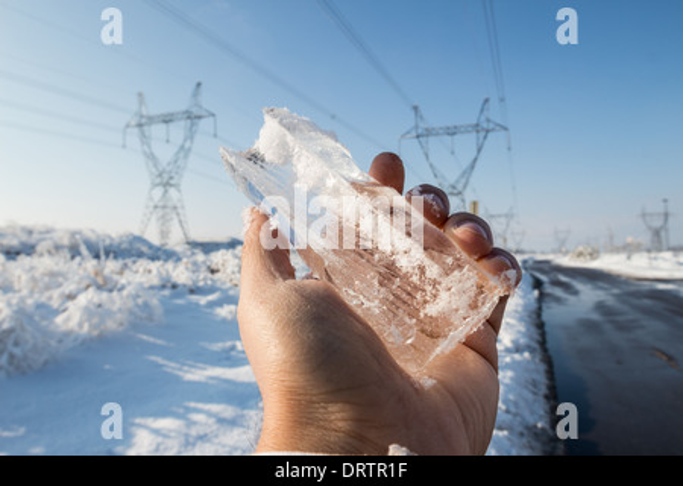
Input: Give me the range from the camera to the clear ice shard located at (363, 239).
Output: 16.3 cm
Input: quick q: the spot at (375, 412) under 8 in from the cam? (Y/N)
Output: Y
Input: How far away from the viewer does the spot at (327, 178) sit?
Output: 17.9 cm
